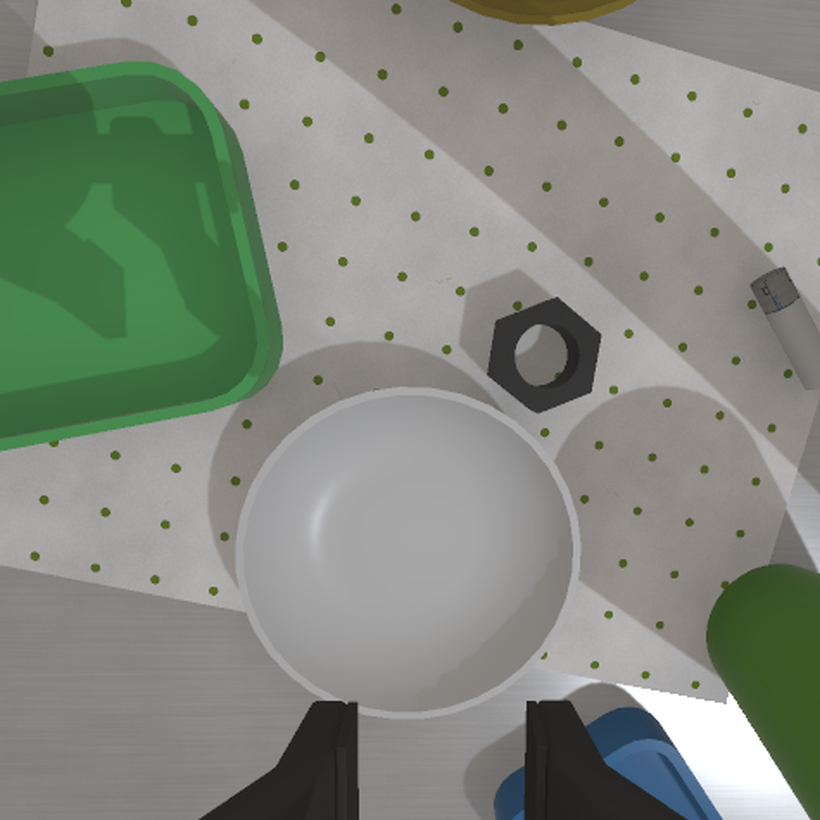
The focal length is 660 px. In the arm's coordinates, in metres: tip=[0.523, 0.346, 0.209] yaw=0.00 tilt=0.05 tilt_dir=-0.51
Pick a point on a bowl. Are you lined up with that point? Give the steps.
Bowl: pixel (408, 553)
Going straight down, the gripper lands at: (425, 533)
Gap right in the picture ≈ -0.007 m
Gap up in the picture ≈ -0.009 m
Picture right, in the arm's axes = (cos(yaw), sin(yaw)) = (cos(0.00), sin(0.00)) = (1.000, 0.000)
Picture up, in the arm's axes = (-sin(yaw), cos(yaw)) = (0.000, 1.000)
Move = gap right · picture right + gap up · picture up = -0.007 · (1.000, 0.000) + (-0.009) · (0.000, 1.000) = (-0.007, -0.009) m
New position = tip + move = (0.523, 0.346) + (-0.007, -0.009) = (0.516, 0.337) m
Distance to move = √((-0.007)² + (-0.009)²) = 0.011 m
Lined up (within 0.02 m)? 0.011 < 0.02, so yes
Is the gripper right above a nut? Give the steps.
Nut: pixel (575, 361)
Going straight down, the gripper lands at: (425, 533)
Gap right in the picture ≈ 0.057 m
Gap up in the picture ≈ 0.071 m
Picture right, in the arm's axes = (cos(yaw), sin(yaw)) = (cos(0.00), sin(0.00)) = (1.000, 0.000)
Picture up, in the arm's axes = (-sin(yaw), cos(yaw)) = (0.000, 1.000)
Move = gap right · picture right + gap up · picture up = 0.057 · (1.000, 0.000) + 0.071 · (0.000, 1.000) = (0.057, 0.071) m
New position = tip + move = (0.523, 0.346) + (0.057, 0.071) = (0.580, 0.417) m
Distance to move = √(0.057² + 0.071²) = 0.091 m
Lined up (within 0.02 m)? 0.091 ≥ 0.02, so no
